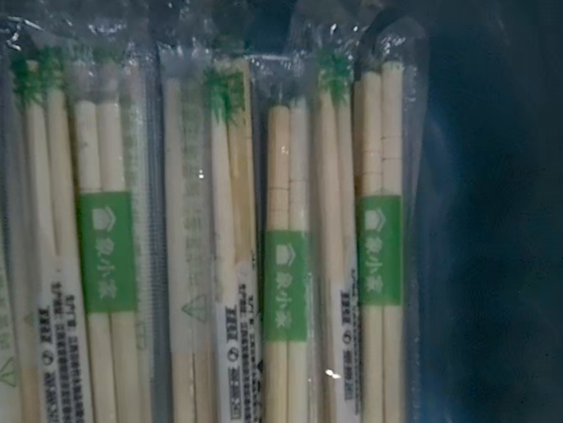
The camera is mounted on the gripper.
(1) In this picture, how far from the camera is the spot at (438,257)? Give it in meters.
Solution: The camera is 0.144 m from the spot at (438,257).
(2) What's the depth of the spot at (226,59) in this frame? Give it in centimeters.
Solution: It's about 13.0 cm away.
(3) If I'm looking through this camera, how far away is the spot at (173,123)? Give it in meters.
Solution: 0.126 m, roughly.
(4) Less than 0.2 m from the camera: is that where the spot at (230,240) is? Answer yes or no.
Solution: Yes.
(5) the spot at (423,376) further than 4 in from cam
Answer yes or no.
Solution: Yes.
